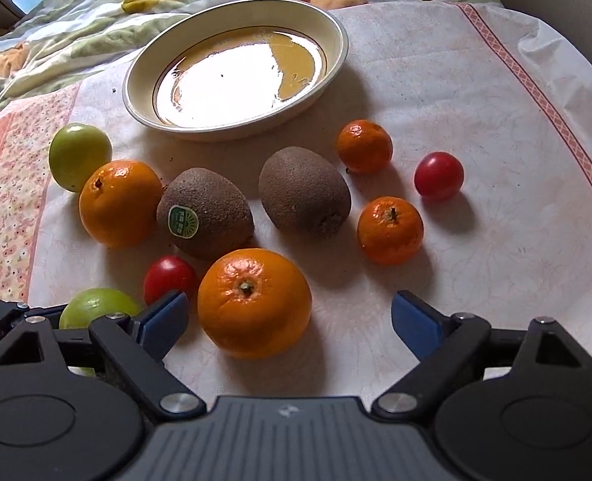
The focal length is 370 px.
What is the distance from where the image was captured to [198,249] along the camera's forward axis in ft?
0.688

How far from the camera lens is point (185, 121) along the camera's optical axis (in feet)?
0.936

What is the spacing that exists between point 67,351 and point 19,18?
1741mm

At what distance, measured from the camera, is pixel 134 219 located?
216mm

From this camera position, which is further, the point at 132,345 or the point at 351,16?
the point at 351,16

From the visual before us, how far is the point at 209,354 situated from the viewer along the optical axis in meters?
0.203

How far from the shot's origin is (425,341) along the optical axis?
0.357 feet

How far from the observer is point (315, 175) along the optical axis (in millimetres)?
210

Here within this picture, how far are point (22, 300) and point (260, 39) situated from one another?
32.4 cm

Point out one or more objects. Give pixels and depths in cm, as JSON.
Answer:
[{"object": "empty cream oval dish", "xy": [339, 29], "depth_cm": 27.9}]

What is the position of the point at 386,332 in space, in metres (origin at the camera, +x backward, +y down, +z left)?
(-0.198, 0.051, -0.050)

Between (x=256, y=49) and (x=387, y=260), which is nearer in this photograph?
(x=387, y=260)

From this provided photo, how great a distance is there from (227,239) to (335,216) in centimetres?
6.2

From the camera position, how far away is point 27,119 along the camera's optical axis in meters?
0.343

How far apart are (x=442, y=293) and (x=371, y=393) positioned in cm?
7.1

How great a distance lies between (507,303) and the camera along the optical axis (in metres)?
0.195

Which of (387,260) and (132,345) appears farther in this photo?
(387,260)

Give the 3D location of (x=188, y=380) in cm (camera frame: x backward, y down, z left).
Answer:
(-19.7, 8.2, 6.1)
